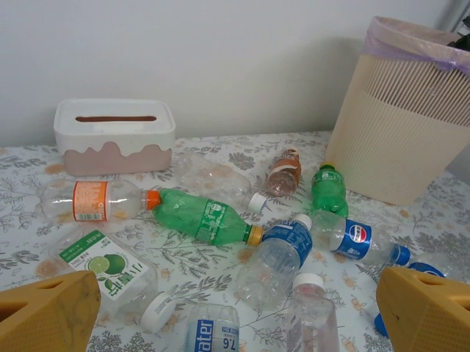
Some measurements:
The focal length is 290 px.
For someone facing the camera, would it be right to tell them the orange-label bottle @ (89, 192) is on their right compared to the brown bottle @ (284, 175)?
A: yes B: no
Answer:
A
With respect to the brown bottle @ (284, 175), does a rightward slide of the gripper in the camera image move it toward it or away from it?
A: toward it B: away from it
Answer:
A
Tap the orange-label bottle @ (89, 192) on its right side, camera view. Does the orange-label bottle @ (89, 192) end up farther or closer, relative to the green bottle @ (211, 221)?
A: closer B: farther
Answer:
B
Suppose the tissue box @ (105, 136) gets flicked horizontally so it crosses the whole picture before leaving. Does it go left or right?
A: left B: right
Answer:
B
